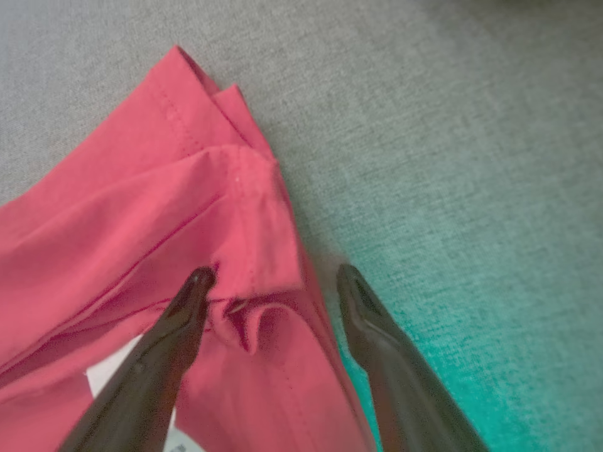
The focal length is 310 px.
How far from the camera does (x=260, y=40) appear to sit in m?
0.123

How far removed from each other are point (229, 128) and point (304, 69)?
0.037 meters

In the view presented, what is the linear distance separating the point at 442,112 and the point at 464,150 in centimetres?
1.4

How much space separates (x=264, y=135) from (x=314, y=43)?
3.8cm

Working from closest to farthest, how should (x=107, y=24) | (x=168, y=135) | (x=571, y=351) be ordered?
(x=571, y=351)
(x=168, y=135)
(x=107, y=24)

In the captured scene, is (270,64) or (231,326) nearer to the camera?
(231,326)

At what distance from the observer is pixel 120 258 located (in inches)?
3.72

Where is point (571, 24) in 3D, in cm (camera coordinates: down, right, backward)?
(-6.1, 8.1, -10.1)

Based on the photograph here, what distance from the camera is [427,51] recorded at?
10.7 cm

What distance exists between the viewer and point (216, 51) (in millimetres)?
127

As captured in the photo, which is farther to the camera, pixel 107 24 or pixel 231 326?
pixel 107 24

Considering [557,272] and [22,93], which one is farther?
[22,93]

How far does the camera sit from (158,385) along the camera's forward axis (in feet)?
0.203

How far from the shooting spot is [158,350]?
67 mm

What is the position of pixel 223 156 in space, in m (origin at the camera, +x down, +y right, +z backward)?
(-0.021, -0.024, -0.096)

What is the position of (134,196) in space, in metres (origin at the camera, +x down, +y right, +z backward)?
(-0.010, -0.056, -0.099)

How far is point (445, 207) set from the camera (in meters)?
0.096

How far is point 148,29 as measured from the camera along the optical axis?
0.140 m

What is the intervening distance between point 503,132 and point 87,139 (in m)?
0.145

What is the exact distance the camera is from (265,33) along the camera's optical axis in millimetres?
123

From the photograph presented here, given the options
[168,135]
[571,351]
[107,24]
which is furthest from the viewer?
[107,24]

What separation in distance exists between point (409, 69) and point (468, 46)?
18mm

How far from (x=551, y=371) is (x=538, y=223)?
4.0 centimetres
